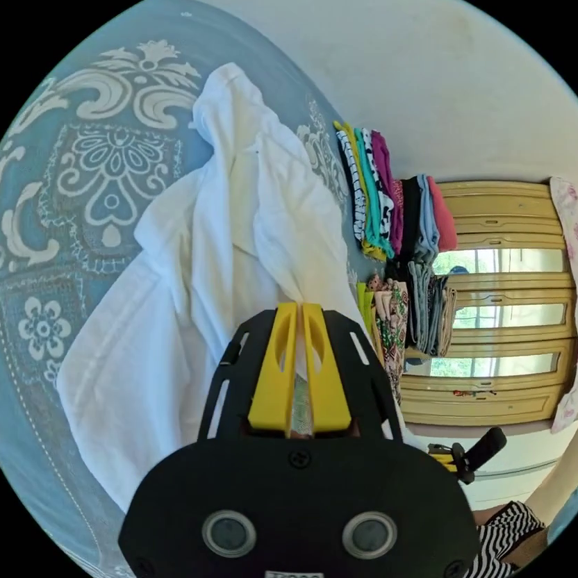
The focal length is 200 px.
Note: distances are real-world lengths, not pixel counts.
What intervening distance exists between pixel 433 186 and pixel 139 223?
1090mm

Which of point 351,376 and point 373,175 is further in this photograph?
point 373,175

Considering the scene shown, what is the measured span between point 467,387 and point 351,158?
1.67 metres

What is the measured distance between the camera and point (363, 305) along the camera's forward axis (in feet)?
1.56

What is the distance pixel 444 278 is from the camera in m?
0.73

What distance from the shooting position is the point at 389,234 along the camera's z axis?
0.46 meters

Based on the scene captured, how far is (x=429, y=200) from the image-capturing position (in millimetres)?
725

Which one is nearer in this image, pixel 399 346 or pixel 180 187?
pixel 180 187

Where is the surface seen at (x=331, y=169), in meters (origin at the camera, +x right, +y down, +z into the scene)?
(0.100, -0.296, 0.430)

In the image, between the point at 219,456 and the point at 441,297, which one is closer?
the point at 219,456

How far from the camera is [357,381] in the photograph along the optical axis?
0.07m

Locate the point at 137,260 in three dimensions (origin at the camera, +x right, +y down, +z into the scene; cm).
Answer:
(-10.0, -2.1, 10.6)

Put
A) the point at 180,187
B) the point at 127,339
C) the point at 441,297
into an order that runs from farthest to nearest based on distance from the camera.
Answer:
the point at 441,297, the point at 180,187, the point at 127,339

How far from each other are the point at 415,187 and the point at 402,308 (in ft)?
2.04

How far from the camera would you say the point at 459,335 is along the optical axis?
1044mm

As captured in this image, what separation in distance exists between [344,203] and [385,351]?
40.4 cm

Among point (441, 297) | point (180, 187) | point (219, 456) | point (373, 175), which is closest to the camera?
point (219, 456)

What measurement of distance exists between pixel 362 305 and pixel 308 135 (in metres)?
0.42

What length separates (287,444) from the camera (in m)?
0.05

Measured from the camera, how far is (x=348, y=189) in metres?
0.52

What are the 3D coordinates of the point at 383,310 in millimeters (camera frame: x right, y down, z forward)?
(244, 51, 469)

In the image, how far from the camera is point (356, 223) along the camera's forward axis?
19.93 inches

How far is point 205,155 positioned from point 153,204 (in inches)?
2.83
